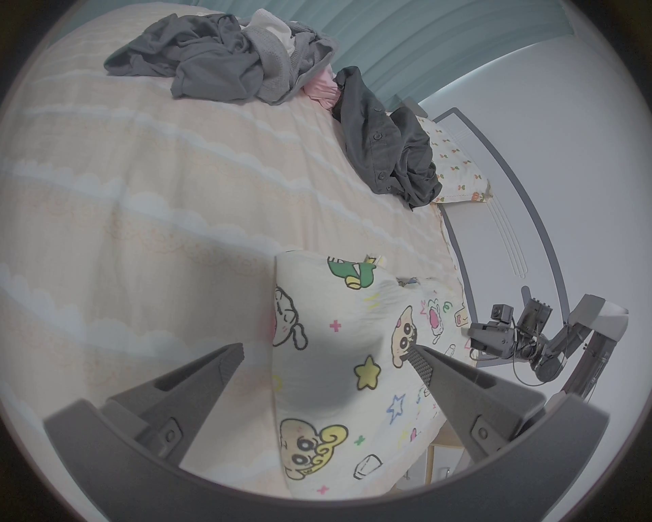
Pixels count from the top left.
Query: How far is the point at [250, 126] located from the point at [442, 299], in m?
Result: Roughly 0.337 m.
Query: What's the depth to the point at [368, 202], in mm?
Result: Roughly 271 mm.
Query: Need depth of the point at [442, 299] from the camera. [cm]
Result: Roughly 23.0 cm.
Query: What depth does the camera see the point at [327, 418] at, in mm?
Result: Roughly 79 mm.
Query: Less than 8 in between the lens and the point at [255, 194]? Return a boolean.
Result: True
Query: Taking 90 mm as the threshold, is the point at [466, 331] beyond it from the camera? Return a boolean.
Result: True
